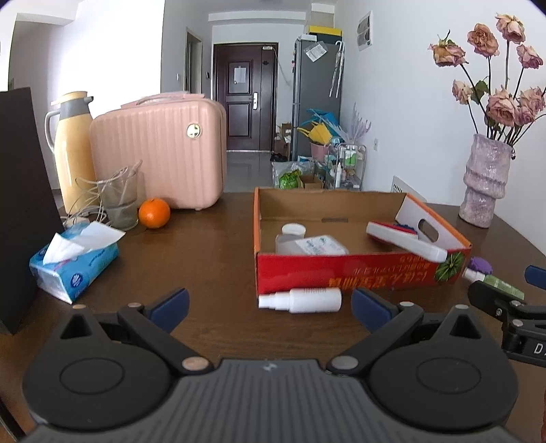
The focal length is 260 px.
Guess how far the white spray bottle at x=300, y=300 is from the lens. I need it in inches.

11.3 inches

How far off is the red cardboard box at x=358, y=273 from whoever took this picture? I need it in inches.

11.9 inches

Find the distance between the dark table at x=212, y=245 and the camera. I need it in inches.

16.8 inches

Judging from the image, how far is the white spray bottle at x=300, y=300 from the red cardboard box at x=358, y=273? I need it in inches.

3.2 inches

Checking: how far is the surface at x=113, y=136 from my camera right now? I need it in inches.

17.2 inches

dist the dark table at x=212, y=245 to the surface at x=81, y=156? I need it in inches.

16.1 inches

For this image, determine the depth of the surface at x=217, y=291. I need it in inches.

12.9 inches

From the surface at x=399, y=272, how far is the surface at x=188, y=140? I need it in inches.

17.0 inches

